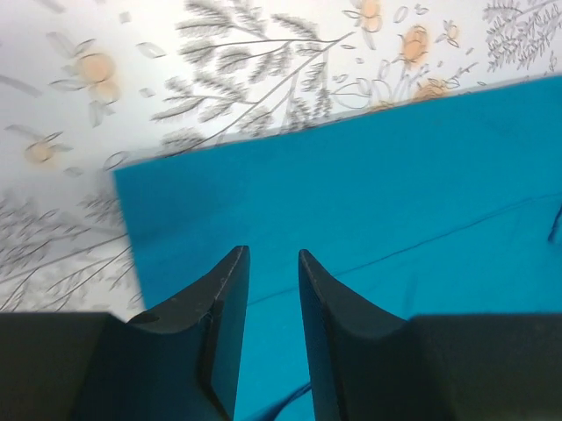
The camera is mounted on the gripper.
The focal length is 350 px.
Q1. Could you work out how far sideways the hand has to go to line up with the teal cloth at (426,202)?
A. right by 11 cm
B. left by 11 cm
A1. A

